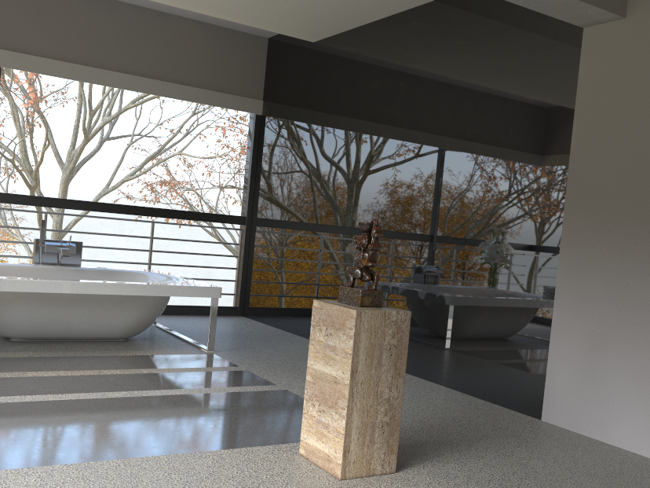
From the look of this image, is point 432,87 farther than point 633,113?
Yes

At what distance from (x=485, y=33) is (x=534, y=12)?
412 millimetres

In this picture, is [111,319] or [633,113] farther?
[111,319]

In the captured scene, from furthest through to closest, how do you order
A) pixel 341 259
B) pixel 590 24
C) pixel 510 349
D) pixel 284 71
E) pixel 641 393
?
pixel 284 71 > pixel 341 259 > pixel 510 349 > pixel 590 24 > pixel 641 393

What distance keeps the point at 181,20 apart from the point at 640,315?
516 cm

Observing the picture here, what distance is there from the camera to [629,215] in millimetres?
3807

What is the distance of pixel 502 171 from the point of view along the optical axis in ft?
15.0

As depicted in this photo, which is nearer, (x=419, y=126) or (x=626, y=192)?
(x=626, y=192)

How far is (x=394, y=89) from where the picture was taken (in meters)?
5.59

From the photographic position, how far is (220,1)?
569 cm

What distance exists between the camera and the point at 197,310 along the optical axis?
7.25m

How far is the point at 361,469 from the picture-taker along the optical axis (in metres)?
2.87

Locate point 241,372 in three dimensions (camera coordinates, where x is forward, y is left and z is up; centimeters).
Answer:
(469, 57, -87)

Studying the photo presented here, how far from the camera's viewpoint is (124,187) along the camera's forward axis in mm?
8450

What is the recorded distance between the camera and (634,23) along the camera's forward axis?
387 cm

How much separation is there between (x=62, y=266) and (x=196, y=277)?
333 centimetres

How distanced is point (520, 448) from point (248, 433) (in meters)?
1.38

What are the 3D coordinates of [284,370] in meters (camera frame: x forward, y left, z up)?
(4.88, 0.29, -0.89)

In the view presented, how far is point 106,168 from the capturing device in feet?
27.3

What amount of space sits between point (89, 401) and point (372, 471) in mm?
1599

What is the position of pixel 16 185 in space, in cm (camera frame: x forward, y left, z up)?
(768, 346, 65)

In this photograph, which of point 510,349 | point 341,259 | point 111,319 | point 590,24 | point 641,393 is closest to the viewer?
point 641,393

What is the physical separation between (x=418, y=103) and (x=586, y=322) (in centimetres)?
216
